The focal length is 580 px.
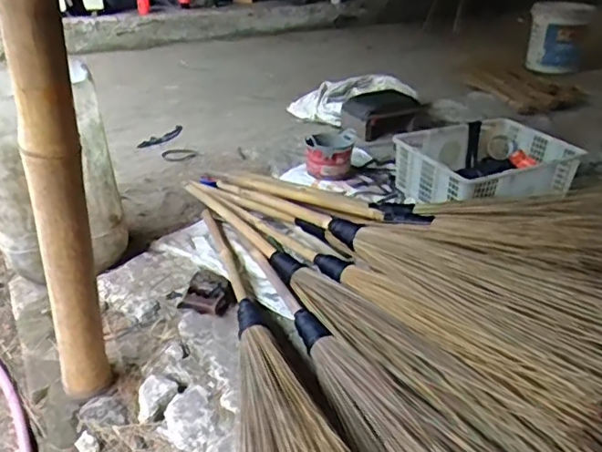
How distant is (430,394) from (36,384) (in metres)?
0.73

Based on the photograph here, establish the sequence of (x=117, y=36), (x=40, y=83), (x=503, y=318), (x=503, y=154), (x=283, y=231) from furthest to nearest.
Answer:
(x=117, y=36) > (x=503, y=154) > (x=283, y=231) > (x=503, y=318) > (x=40, y=83)

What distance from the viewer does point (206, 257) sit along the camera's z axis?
132.0 centimetres

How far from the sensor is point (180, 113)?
7.464 feet

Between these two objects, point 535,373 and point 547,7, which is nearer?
point 535,373

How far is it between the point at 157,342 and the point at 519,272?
2.294 feet

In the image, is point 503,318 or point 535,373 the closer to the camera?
point 535,373

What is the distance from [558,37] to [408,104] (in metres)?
0.70

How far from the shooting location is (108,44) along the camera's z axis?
2660mm

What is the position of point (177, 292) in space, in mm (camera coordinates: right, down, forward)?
(-262, 142, 1232)

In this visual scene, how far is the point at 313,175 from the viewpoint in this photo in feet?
5.43

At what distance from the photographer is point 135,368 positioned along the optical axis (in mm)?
1103

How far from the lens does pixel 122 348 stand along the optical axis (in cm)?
114.7

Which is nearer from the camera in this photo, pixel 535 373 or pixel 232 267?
pixel 535 373

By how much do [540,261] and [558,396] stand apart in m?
0.32

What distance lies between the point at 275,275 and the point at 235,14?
1861 millimetres

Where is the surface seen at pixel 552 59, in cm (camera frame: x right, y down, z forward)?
(97.1, -64.3, 224.4)

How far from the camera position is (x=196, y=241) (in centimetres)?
139.4

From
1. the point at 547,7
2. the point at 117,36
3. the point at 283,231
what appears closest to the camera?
the point at 283,231

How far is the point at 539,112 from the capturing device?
219.4cm

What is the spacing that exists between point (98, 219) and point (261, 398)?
606mm

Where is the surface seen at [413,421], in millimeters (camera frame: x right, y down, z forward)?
(165, 286, 848)

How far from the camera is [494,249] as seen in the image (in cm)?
111.0
